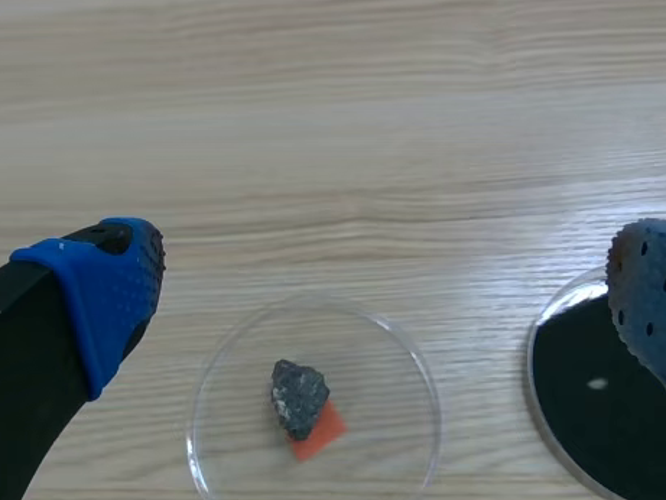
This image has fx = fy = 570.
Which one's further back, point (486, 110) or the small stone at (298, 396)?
point (486, 110)

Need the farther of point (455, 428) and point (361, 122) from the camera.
point (361, 122)

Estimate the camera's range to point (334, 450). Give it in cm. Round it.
21 centimeters

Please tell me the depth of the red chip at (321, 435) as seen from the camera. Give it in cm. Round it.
21 centimeters

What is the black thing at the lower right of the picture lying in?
A round clear dish

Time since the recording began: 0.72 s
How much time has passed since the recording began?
0.72 seconds have passed since the recording began.

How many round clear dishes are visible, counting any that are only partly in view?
Two

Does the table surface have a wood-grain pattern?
Yes

